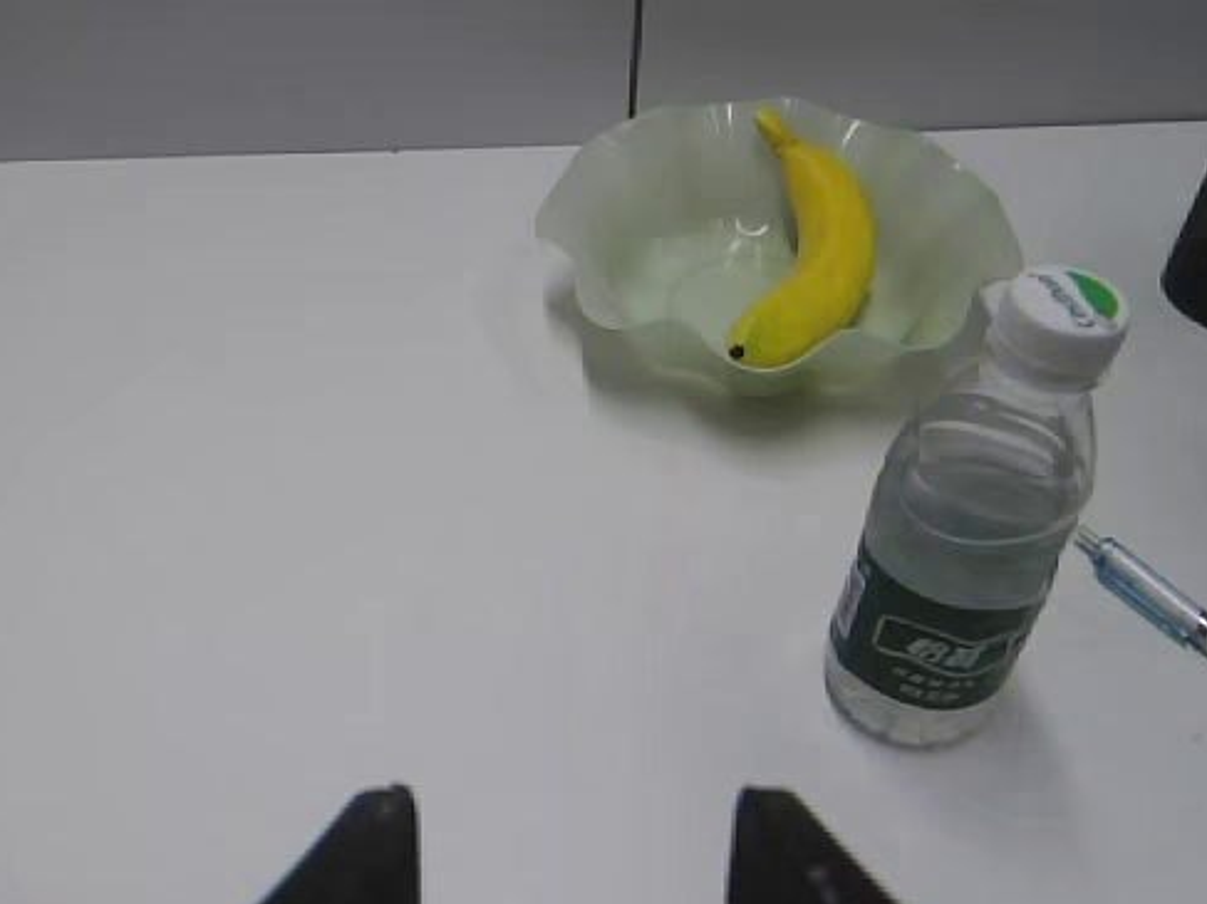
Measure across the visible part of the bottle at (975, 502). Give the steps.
Actual size ≈ 5.3 cm
Edges: (885, 464), (1064, 539)
Size in the image = √((1064 − 885)² + (539 − 464)²) = 194 px
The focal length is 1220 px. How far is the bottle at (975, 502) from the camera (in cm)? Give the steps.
Depth = focal length × actual size / size in the image = 1220 × 5.3 / 194 = 33.3 cm
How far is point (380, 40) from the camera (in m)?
0.657
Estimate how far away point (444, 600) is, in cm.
46.7
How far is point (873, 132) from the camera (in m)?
0.616
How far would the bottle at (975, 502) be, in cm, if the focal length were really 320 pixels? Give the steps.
Depth = focal length × actual size / size in the image = 320 × 5.3 / 194 = 8.7 cm
